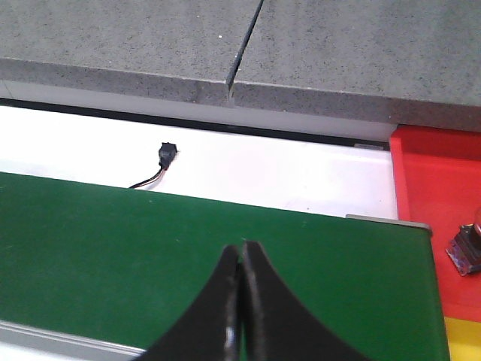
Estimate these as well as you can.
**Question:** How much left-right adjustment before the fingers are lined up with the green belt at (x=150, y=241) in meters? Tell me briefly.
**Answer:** I'd say 0.086 m to the left.

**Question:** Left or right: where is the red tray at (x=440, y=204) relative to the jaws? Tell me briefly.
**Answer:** Should be right.

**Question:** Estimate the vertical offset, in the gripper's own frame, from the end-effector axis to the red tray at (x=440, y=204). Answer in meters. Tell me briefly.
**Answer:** Move the gripper 0.123 m down.

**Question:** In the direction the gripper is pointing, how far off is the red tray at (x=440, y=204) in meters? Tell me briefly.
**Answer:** Still 0.311 m.

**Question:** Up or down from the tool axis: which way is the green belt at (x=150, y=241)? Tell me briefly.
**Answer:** It's down in the gripper's frame.

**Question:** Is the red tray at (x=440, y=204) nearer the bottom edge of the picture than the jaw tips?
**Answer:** No.

